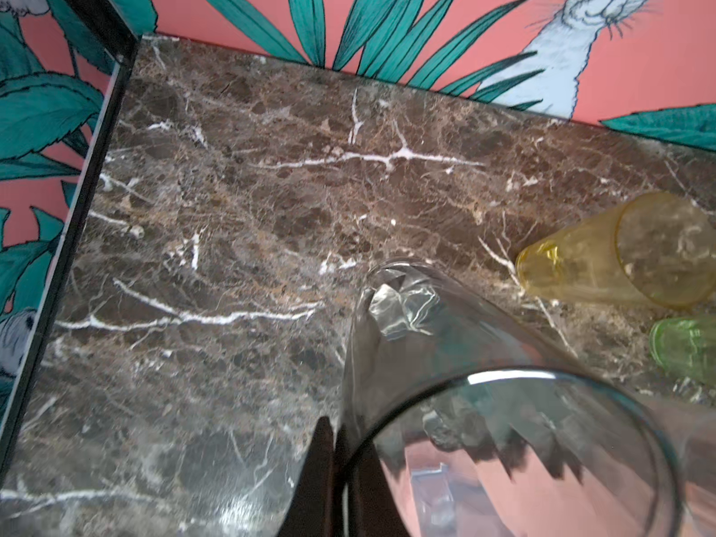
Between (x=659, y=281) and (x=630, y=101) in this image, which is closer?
(x=659, y=281)

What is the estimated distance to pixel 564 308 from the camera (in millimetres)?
377

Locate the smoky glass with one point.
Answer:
(454,372)

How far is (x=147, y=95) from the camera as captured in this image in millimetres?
353

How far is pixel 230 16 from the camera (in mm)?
340

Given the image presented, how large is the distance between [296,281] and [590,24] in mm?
385

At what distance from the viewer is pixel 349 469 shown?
0.249 feet

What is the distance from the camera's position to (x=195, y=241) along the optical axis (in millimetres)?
339

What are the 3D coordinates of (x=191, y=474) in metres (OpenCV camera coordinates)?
(-0.175, 0.201, 0.310)

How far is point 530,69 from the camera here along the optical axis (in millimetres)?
359

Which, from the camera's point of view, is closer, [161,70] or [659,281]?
[659,281]

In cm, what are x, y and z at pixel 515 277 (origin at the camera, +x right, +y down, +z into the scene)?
(18.7, 1.0, 37.5)

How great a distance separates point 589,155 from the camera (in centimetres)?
40.5

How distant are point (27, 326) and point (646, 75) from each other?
771 mm

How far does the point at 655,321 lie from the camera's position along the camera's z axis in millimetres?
387

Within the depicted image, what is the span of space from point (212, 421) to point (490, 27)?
48.8cm

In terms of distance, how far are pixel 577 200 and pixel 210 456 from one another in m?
0.51

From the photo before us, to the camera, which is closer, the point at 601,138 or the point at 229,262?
the point at 229,262
